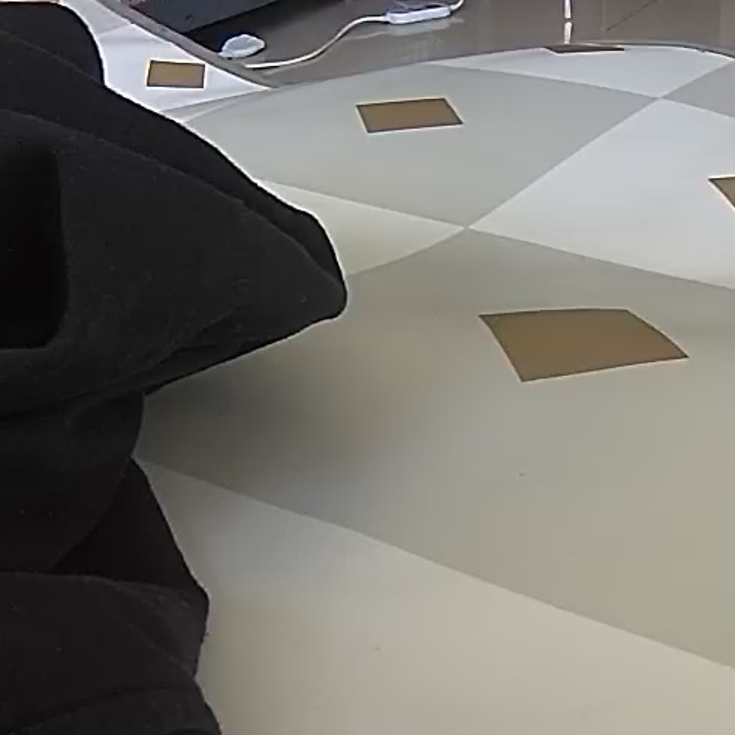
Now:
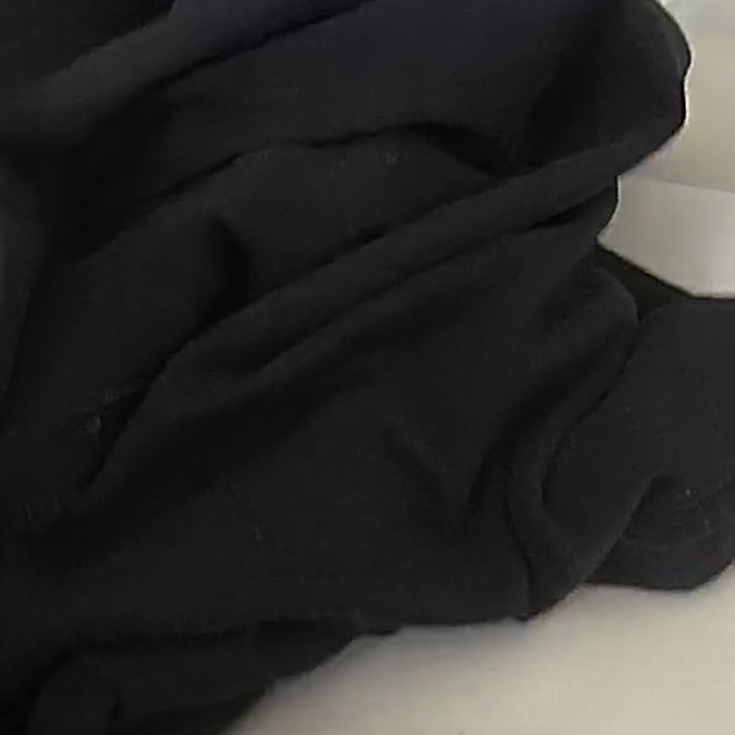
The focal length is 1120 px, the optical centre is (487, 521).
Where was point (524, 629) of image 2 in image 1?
out of view
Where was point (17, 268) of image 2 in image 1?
moved
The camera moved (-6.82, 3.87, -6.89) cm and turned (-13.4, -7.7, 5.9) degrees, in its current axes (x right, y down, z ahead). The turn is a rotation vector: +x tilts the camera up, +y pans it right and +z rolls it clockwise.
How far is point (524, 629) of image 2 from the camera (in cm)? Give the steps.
In image 1: out of view, so can't triangulate
Depth ≈ 21.3 cm
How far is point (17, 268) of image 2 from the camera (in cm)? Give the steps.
In image 1: it moved, so can't triangulate
Depth ≈ 17.2 cm
